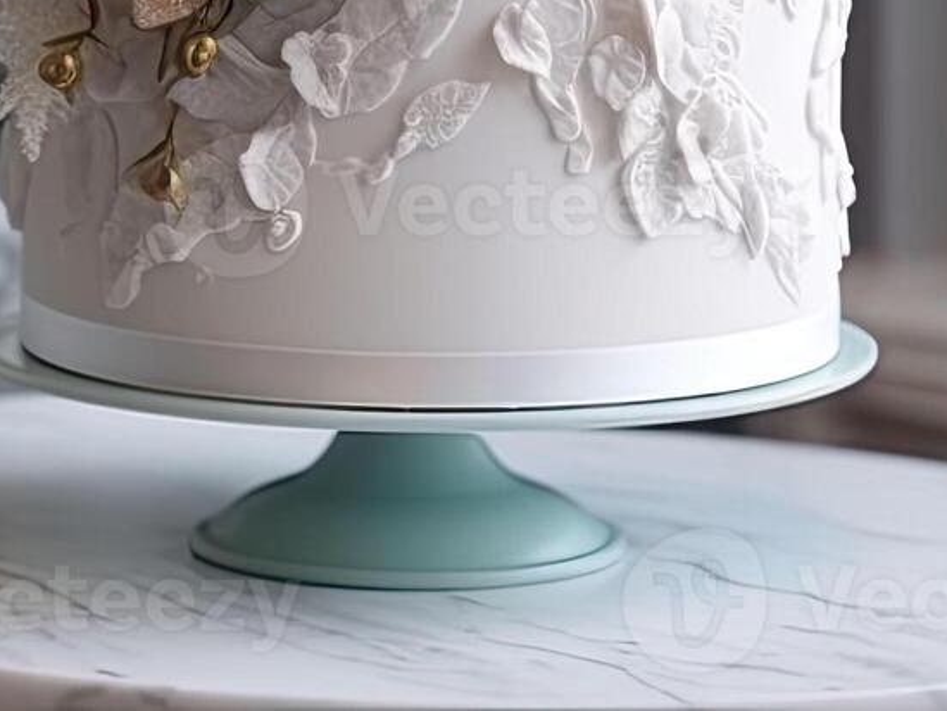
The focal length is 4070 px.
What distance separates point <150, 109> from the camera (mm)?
1207
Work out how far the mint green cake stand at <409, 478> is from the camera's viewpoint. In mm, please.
1260
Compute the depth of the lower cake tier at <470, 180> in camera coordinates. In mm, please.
1182
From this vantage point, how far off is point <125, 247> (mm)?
1210
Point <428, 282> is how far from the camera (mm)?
1178
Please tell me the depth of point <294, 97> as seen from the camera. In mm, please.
1189
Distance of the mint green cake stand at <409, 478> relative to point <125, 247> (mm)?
125
